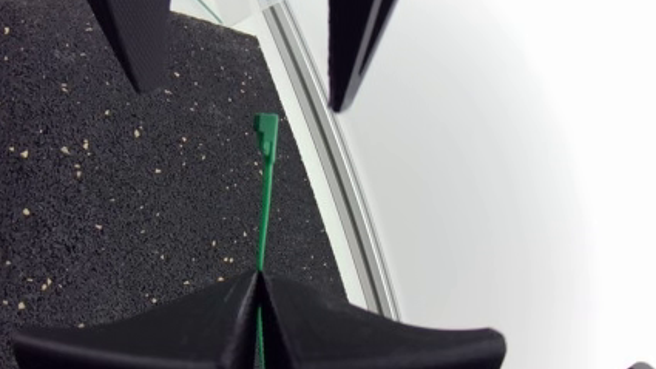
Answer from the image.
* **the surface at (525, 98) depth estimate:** 451 mm.
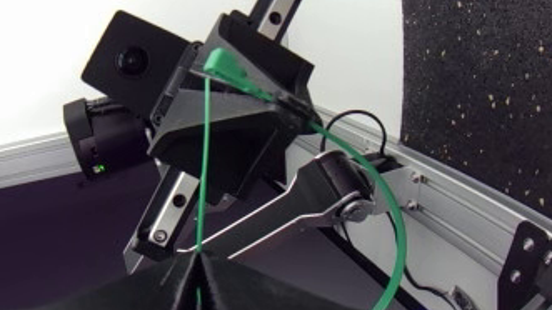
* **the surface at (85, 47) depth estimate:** 627 mm.
